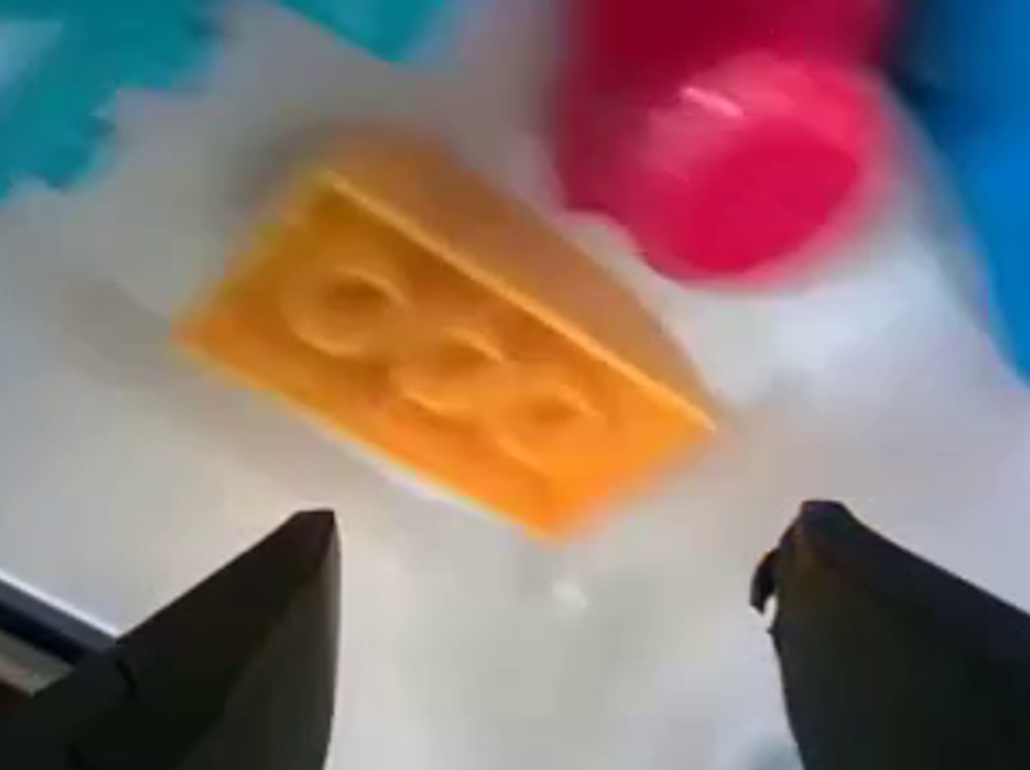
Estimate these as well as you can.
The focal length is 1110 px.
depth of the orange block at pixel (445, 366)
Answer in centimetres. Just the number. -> 13.5
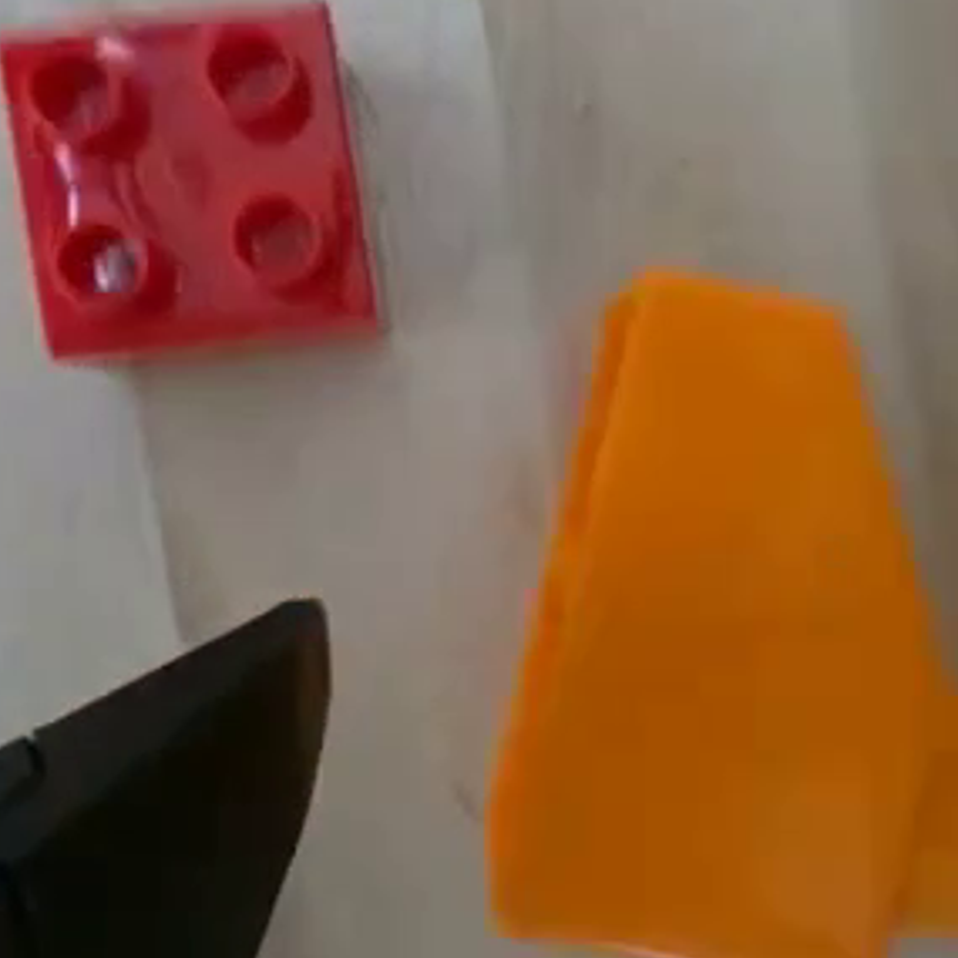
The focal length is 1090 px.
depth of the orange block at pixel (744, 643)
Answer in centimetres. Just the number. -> 9.8
